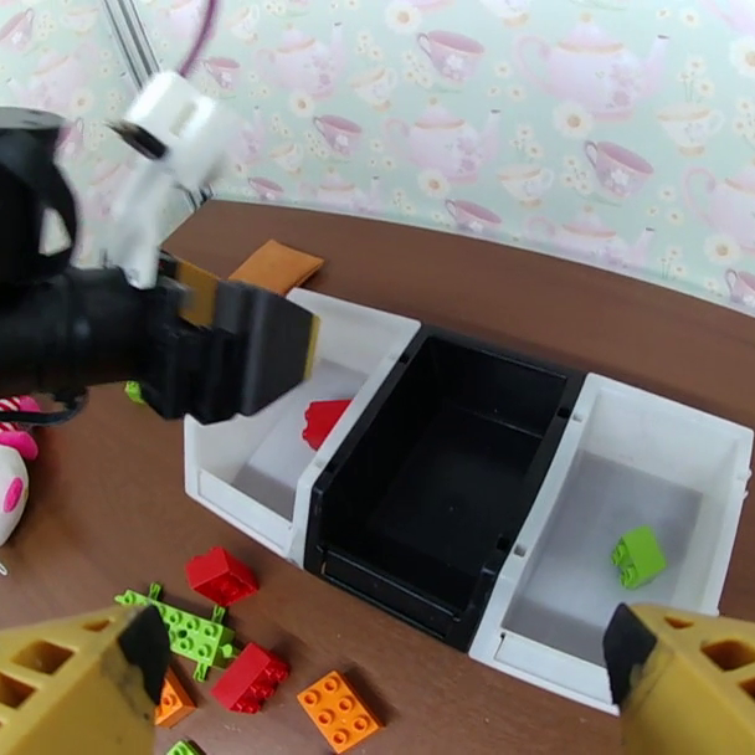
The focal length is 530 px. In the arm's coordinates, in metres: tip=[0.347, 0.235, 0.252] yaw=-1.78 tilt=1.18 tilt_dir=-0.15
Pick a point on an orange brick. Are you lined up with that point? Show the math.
Orange brick: at (329, 700)
Going straight down, the gripper lands at: (463, 711)
Gap right in the picture ≈ -0.081 m
Gap up in the picture ≈ 0.006 m
Picture right, in the arm's axes = (cos(yaw), sin(yaw)) = (cos(-1.78), sin(-1.78)) = (-0.208, -0.978)
Picture up, in the arm's axes = (-sin(yaw), cos(yaw)) = (0.978, -0.208)
Move = gap right * picture right + gap up * picture up = -0.081 * (-0.208, -0.978) + 0.006 * (0.978, -0.208) = (0.023, 0.078) m
Goal = tip + move = (0.347, 0.235) + (0.023, 0.078) = (0.370, 0.313) m
Distance to move = sqrt(0.023^2 + 0.078^2) = 0.081 m
Lined up (within 0.02 m)? 0.081 >= 0.02, so no
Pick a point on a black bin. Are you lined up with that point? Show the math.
Black bin: at (422, 499)
Going straight down, the gripper lands at: (463, 711)
Gap right in the picture ≈ -0.022 m
Gap up in the picture ≈ 0.153 m
Picture right, in the arm's axes = (cos(yaw), sin(yaw)) = (cos(-1.78), sin(-1.78)) = (-0.208, -0.978)
Picture up, in the arm's axes = (-sin(yaw), cos(yaw)) = (0.978, -0.208)
Move = gap right * picture right + gap up * picture up = -0.022 * (-0.208, -0.978) + 0.153 * (0.978, -0.208) = (0.154, -0.010) m
Goal = tip + move = (0.347, 0.235) + (0.154, -0.010) = (0.501, 0.225) m
Distance to move = sqrt(0.154^2 + (-0.010)^2) = 0.154 m
Lined up (within 0.02 m)? 0.154 >= 0.02, so no
